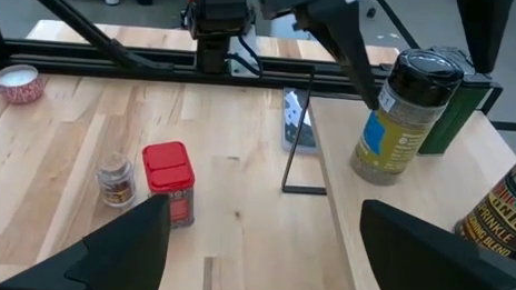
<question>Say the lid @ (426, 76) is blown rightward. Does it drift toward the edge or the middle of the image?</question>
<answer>the edge</answer>
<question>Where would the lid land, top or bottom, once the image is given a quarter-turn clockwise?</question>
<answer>bottom</answer>
